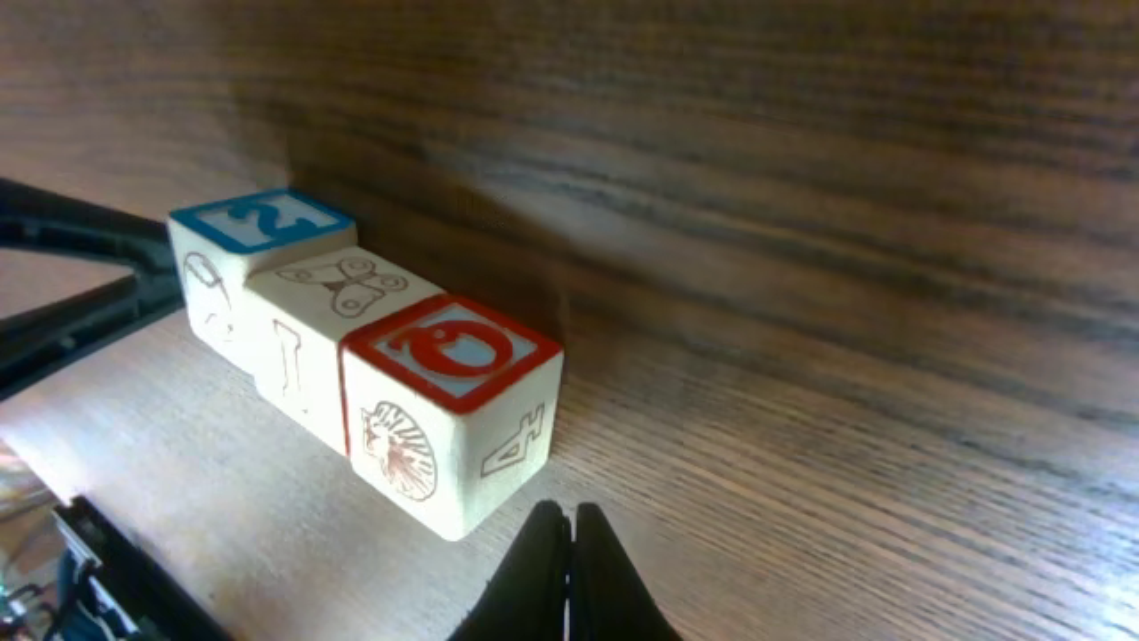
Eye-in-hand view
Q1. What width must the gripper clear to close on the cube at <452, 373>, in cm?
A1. 4.5

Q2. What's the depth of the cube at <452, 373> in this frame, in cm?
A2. 9.9

